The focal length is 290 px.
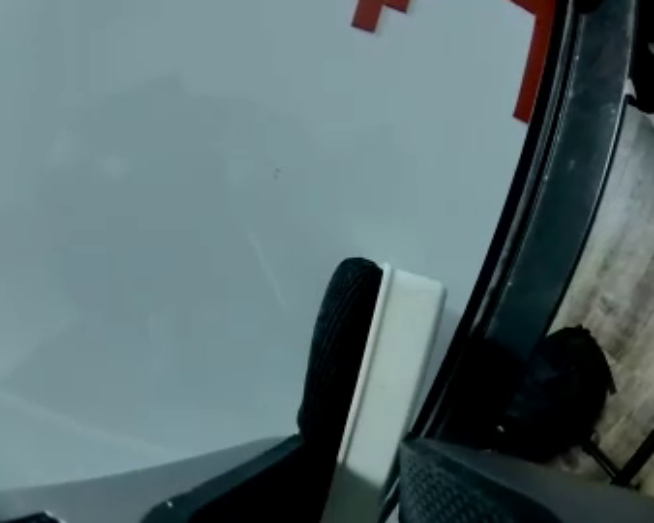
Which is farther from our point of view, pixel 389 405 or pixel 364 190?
pixel 364 190

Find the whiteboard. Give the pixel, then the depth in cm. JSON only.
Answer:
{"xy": [122, 142], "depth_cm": 10.3}

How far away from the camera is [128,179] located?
107mm

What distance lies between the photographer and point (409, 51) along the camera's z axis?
9.8 centimetres

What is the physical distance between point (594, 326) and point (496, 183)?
0.798 m

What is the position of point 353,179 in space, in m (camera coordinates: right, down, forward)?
(0.010, -0.031, 0.109)

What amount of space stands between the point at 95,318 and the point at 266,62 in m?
0.133

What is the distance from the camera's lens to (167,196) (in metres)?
0.109

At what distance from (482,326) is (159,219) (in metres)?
0.150

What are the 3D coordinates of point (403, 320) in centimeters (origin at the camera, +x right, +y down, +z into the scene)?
(2.2, 1.7, 8.1)

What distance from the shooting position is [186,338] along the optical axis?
0.124m

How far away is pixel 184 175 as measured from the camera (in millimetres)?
107

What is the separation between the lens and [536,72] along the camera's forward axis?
0.099 m

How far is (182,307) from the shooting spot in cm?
12.0

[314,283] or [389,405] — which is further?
[314,283]

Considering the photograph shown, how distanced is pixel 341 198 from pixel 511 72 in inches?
3.52

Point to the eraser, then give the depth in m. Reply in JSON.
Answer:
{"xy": [389, 394], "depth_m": 0.082}

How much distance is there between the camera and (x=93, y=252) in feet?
0.370
